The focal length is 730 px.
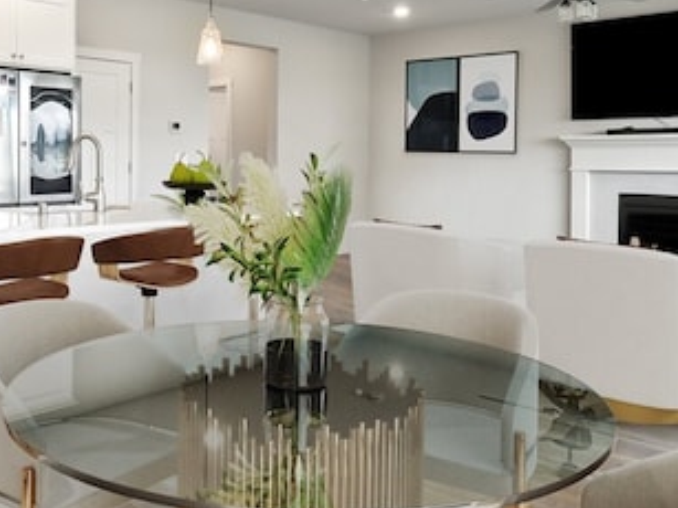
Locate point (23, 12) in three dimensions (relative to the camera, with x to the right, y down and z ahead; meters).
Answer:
(-2.24, -1.72, 4.81)

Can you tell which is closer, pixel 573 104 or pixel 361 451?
pixel 361 451

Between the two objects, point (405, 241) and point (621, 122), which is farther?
point (621, 122)

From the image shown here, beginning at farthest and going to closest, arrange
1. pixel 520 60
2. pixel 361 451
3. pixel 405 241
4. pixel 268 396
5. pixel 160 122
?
pixel 520 60 > pixel 160 122 > pixel 405 241 > pixel 268 396 > pixel 361 451

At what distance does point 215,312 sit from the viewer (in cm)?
400

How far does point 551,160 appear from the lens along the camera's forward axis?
818 centimetres

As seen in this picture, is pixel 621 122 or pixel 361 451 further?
pixel 621 122

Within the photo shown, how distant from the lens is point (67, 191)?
530 centimetres

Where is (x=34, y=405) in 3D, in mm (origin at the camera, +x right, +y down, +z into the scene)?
(-611, 302, 1443)

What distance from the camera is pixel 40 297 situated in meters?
2.73

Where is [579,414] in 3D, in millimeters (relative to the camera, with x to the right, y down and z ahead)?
(462, 306, 1607)

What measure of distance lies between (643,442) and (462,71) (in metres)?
5.82

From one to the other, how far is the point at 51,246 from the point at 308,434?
1694 millimetres

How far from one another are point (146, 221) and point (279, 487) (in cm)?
246

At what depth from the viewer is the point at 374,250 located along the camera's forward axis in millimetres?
4386

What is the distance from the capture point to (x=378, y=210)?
951 cm

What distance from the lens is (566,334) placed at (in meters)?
3.83

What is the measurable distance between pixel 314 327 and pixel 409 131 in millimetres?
7648

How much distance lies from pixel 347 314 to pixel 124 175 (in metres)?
2.39

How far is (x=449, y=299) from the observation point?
2425mm

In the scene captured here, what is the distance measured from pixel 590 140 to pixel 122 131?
181 inches

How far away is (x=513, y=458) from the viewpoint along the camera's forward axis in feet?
4.46

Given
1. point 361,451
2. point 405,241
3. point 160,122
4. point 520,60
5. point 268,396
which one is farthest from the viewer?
point 520,60
